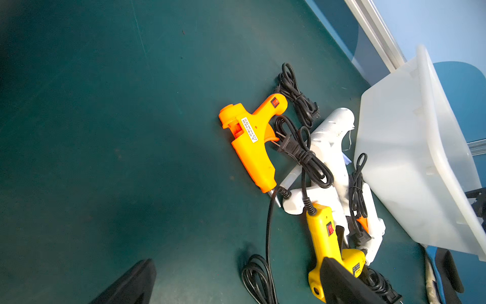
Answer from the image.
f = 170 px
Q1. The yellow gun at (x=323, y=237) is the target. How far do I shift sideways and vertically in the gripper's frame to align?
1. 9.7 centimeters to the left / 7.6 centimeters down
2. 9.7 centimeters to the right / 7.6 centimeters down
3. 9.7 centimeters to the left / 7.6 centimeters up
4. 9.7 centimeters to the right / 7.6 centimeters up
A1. 2

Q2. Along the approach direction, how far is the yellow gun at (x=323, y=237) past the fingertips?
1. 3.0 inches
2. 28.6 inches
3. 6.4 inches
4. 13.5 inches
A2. 1

